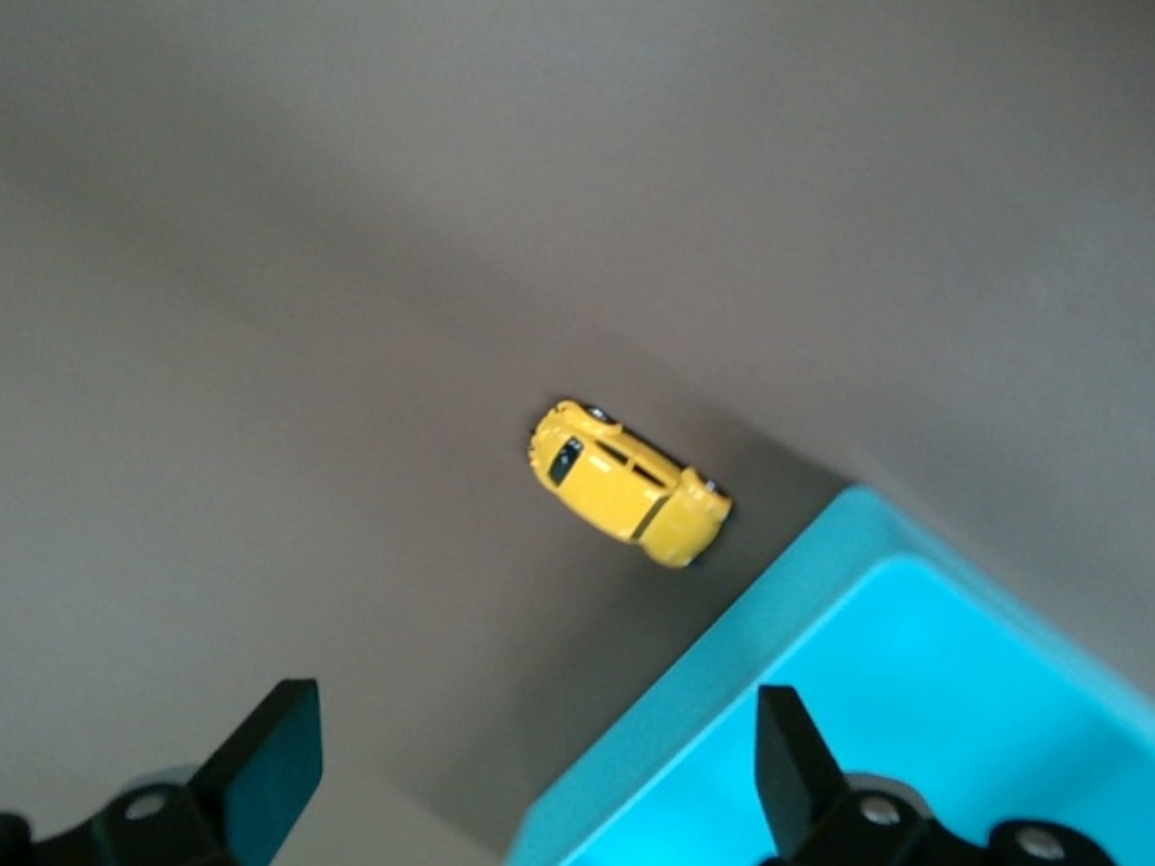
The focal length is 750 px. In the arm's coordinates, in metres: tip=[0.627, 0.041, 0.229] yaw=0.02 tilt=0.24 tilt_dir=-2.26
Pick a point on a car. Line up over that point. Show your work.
Car: pixel (632, 485)
Spot straight below the gripper: (637, 416)
Error right in the image ~ 0.000 m
Error up in the image ~ -0.027 m
Image right, in the arm's axes = (cos(yaw), sin(yaw)) = (cos(0.02), sin(0.02)) = (1.000, 0.020)
Image up, in the arm's axes = (-sin(yaw), cos(yaw)) = (-0.020, 1.000)
Move = error right * image right + error up * image up = 0.000 * (1.000, 0.020) + (-0.027) * (-0.020, 1.000) = (0.001, -0.027) m
New position = tip + move = (0.627, 0.041) + (0.001, -0.027) = (0.628, 0.014) m
Distance to move = sqrt(0.001**2 + (-0.027)**2) = 0.027 m
Already lined up (within 0.02 m)? 0.027 >= 0.02, so no
